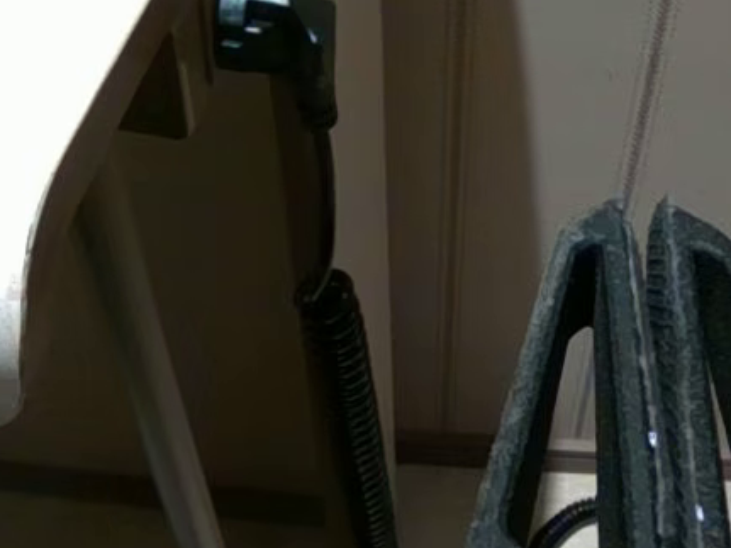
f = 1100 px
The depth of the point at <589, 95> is 73.0cm.
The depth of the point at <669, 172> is 77.7cm.
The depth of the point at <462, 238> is 87.4cm.
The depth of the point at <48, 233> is 28.4cm.
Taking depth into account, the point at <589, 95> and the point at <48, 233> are 51.4cm apart.
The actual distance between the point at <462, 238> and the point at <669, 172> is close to 17.8cm.
